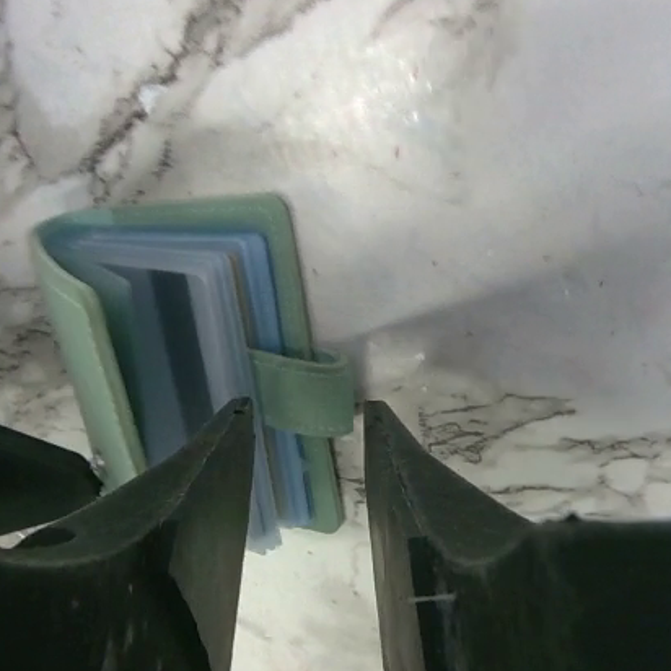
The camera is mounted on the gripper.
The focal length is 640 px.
Find a strap and give the pixel. Answer: (308, 381)
